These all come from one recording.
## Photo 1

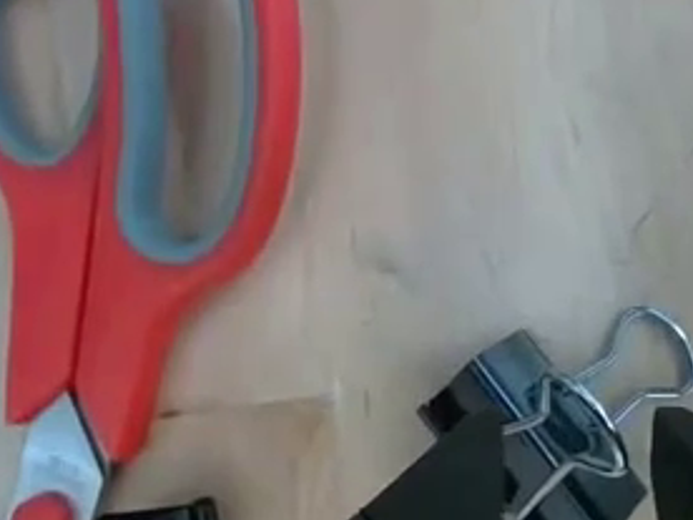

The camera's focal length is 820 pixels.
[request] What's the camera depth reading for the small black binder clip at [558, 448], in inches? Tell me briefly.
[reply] About 4.7 inches from the camera.
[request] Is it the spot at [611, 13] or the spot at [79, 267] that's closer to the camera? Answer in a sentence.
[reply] Pretty sure it's the spot at [611, 13].
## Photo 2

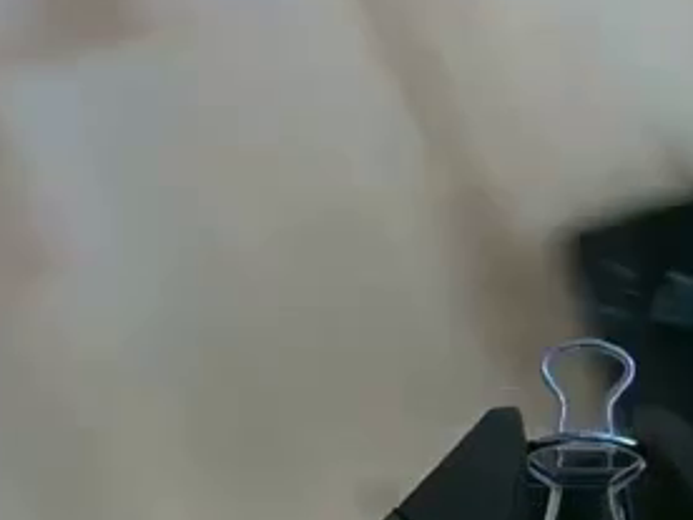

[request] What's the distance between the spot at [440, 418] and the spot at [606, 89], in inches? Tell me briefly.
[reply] About 4.3 inches, straight-line.
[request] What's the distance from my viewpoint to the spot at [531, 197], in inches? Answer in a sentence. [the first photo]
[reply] The camera is 5.1 inches from the spot at [531, 197].
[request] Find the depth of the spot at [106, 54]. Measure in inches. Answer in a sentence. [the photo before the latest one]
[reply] It's roughly 5.6 inches from the lens.
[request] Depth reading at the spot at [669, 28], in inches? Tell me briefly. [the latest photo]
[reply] About 9.5 inches.
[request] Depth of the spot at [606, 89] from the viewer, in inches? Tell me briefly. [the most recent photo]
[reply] Maybe 9.3 inches.
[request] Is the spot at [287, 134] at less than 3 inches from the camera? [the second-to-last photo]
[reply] no
